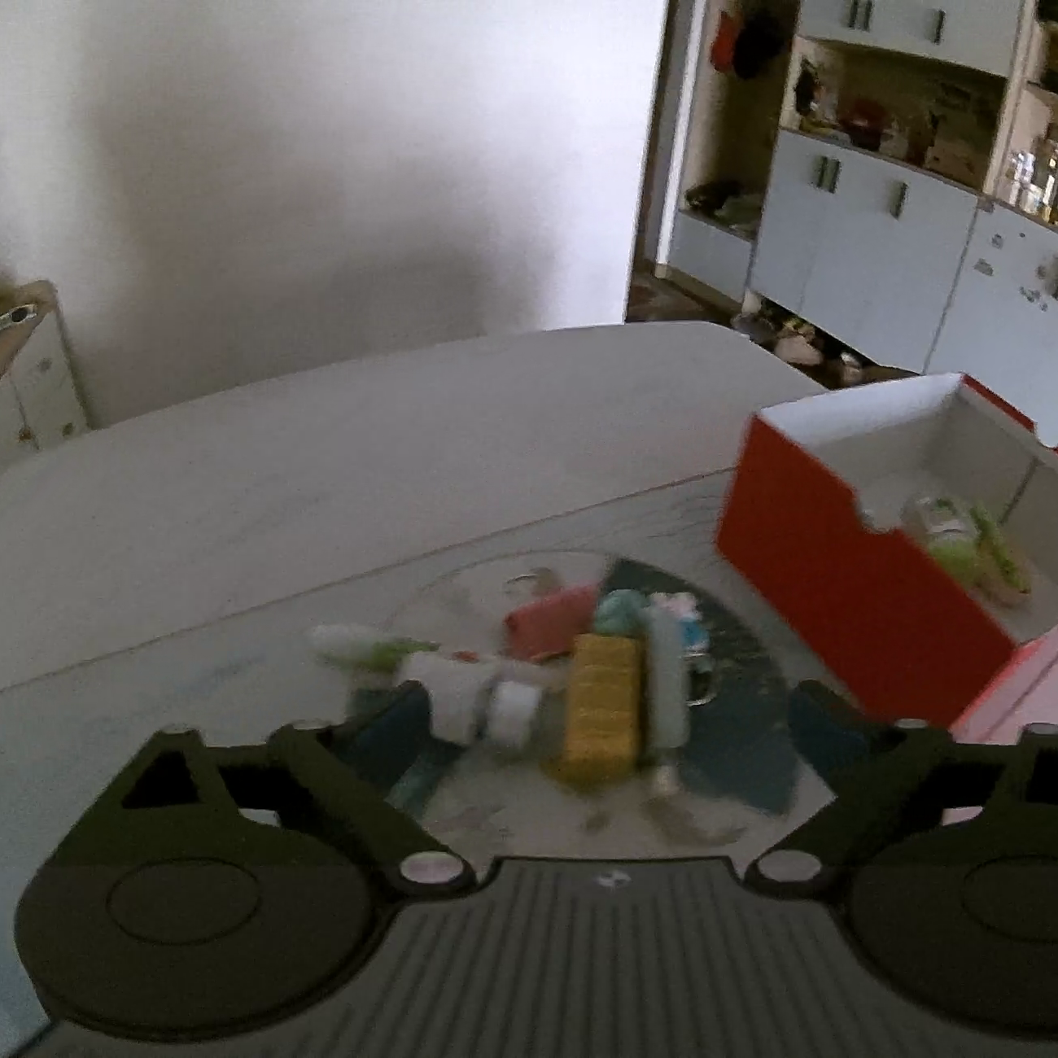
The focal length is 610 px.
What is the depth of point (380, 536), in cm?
36.6
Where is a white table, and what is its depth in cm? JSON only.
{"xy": [373, 487], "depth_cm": 40.0}
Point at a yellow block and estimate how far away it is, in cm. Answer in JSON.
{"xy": [606, 708], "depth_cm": 26.4}
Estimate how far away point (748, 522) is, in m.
0.36
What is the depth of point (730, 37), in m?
2.04
